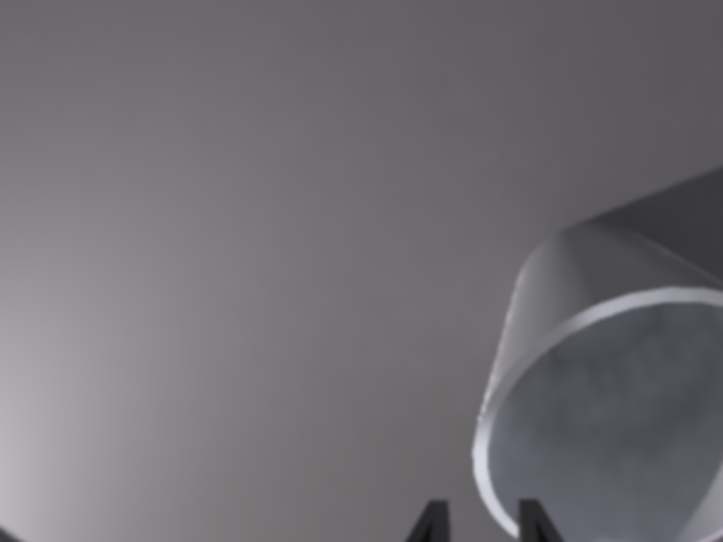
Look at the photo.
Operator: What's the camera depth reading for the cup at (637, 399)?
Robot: 165 mm.
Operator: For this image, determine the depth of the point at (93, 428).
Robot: 278 mm.
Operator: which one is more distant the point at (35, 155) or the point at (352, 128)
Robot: The point at (35, 155).
